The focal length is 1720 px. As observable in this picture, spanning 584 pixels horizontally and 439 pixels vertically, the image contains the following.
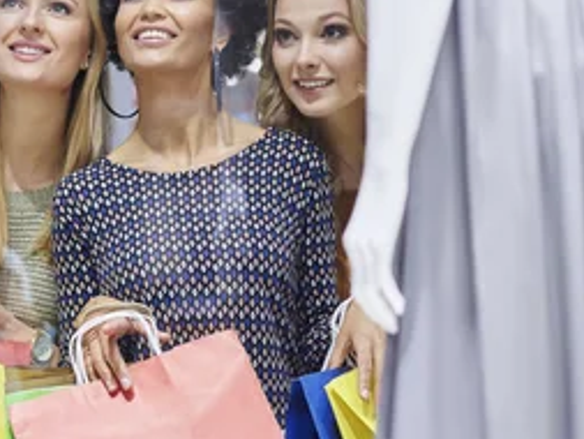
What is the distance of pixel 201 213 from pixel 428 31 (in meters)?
0.95

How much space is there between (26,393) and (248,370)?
1.16ft

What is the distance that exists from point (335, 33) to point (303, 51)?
0.22ft

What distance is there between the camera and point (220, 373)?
2701mm

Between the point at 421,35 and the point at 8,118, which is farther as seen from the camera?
the point at 8,118

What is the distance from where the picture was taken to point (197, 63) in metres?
3.07

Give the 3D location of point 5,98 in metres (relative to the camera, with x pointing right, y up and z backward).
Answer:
(-0.51, 0.21, -3.04)

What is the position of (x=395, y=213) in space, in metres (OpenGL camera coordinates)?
(0.12, 0.01, -2.06)

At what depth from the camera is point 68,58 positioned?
119 inches

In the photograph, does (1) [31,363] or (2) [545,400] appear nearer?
(2) [545,400]

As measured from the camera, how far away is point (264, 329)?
292 cm

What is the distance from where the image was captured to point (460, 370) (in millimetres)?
2137

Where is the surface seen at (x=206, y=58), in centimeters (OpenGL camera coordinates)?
(-15, 29, -309)

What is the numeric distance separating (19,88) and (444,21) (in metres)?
1.15

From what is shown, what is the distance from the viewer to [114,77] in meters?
3.13

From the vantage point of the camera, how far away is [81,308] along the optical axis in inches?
115

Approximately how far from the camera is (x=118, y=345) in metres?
2.87

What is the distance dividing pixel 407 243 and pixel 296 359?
88 centimetres

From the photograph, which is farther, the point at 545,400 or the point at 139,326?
the point at 139,326

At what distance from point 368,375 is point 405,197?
66 cm

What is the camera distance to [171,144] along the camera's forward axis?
3037 mm
